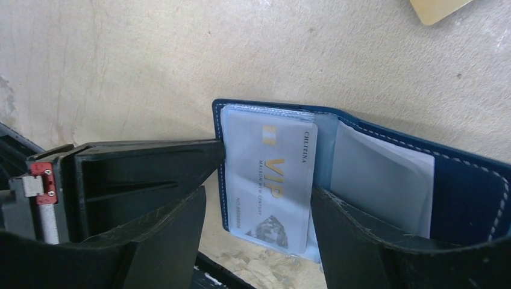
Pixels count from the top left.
The silver-grey VIP card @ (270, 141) lies ahead of the gripper tips, along the gripper axis, by 2cm.
To line the gripper up with the card holder @ (451, 192), it needs to move 8cm to the right.
